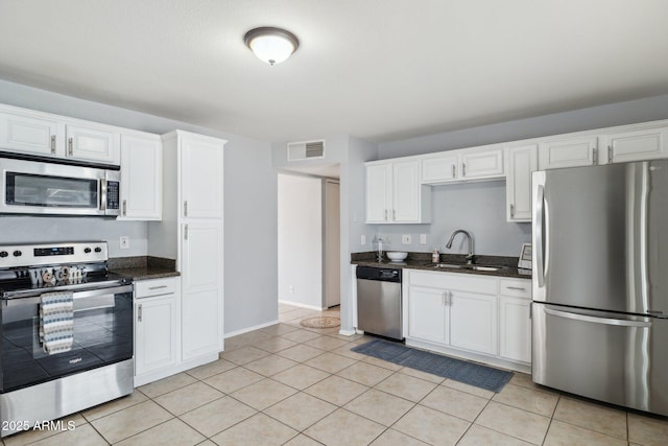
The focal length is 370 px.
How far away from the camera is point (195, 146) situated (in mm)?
3555

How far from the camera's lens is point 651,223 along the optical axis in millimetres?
2557

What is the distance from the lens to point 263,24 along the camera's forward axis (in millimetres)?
2117

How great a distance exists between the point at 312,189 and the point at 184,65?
346 cm

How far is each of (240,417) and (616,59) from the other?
362 centimetres

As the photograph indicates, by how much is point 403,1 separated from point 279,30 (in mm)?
724

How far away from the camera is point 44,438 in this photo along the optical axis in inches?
94.0

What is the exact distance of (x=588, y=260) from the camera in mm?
2770

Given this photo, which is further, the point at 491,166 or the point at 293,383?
the point at 491,166

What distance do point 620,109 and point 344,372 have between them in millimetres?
3551

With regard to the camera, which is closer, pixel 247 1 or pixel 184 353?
pixel 247 1

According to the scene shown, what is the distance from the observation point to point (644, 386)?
8.52 feet

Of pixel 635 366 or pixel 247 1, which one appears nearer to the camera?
pixel 247 1

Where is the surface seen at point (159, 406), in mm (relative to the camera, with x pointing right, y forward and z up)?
(-1318, 2795, -1385)

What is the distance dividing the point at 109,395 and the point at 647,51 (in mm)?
4530

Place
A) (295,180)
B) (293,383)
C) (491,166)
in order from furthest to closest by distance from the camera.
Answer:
(295,180) > (491,166) > (293,383)

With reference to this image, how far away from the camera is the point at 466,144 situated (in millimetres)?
4395

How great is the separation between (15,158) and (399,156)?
393cm

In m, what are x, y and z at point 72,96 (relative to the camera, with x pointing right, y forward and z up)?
(-2.31, 3.27, 1.11)

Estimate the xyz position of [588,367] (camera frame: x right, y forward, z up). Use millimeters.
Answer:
(1916, 2795, -1086)

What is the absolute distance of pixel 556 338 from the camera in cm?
294

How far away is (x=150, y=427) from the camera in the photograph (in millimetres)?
2506

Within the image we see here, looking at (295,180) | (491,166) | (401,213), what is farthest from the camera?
(295,180)
